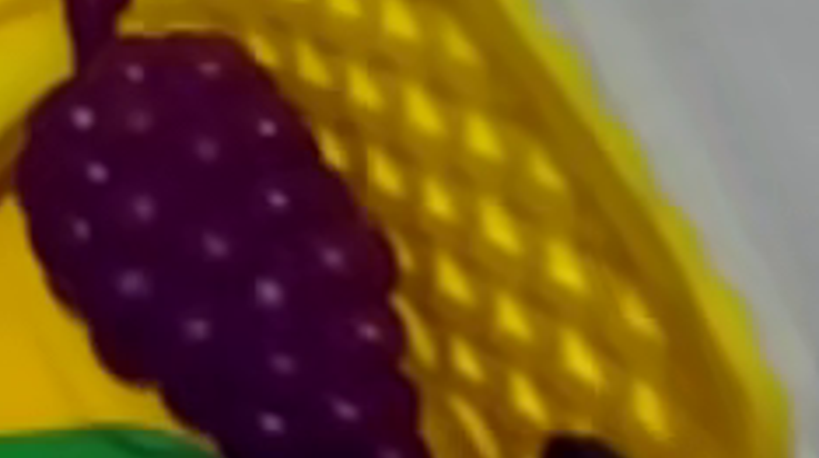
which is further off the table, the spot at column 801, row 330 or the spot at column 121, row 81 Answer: The spot at column 121, row 81
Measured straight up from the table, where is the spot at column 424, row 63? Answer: 2.5 inches
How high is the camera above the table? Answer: 11.4 inches
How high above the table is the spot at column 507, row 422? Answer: 1.1 inches
